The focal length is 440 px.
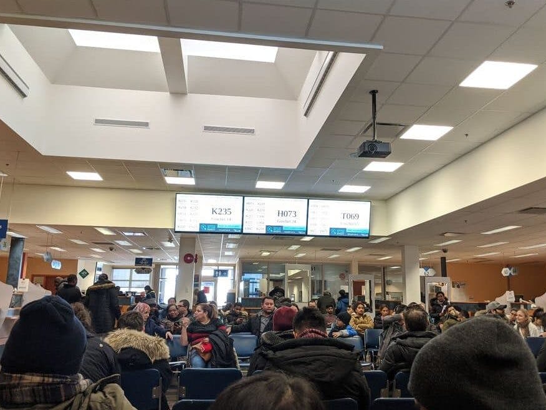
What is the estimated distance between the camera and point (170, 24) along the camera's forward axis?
12.7 ft

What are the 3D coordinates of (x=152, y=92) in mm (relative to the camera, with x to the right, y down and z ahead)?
(-2159, -2023, 8013)

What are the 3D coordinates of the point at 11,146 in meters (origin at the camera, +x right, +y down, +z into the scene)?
(-4.18, -0.93, 7.23)

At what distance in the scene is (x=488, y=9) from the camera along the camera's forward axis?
3648 millimetres

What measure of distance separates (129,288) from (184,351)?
2424cm

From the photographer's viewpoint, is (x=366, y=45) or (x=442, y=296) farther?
(x=442, y=296)

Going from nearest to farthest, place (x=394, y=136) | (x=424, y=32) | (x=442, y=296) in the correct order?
(x=424, y=32), (x=394, y=136), (x=442, y=296)

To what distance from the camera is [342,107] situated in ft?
17.8

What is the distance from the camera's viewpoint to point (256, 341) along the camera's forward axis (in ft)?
19.7

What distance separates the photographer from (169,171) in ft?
28.1

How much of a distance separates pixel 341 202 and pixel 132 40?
5.23 meters

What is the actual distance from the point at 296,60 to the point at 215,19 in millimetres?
4141

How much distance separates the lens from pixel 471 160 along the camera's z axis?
23.7 ft

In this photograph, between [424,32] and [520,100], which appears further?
[520,100]

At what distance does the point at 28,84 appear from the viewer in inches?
270

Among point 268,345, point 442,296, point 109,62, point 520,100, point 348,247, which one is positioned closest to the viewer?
point 268,345

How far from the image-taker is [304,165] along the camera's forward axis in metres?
7.86

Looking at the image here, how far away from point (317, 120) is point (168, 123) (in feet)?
9.51

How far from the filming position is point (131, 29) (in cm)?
393

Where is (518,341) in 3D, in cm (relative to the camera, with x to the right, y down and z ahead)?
(52, 29, 92)

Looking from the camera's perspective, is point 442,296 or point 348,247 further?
point 348,247

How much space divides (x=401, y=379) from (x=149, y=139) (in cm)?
608

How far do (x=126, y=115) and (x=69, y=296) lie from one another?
10.6 ft
